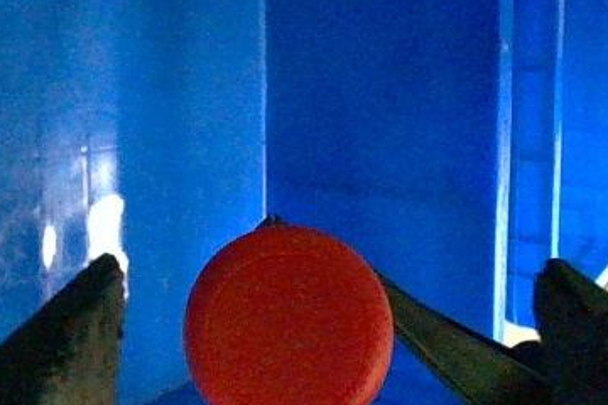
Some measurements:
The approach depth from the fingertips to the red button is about 1.1 centimeters.
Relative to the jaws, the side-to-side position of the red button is 0.4 centimeters left.
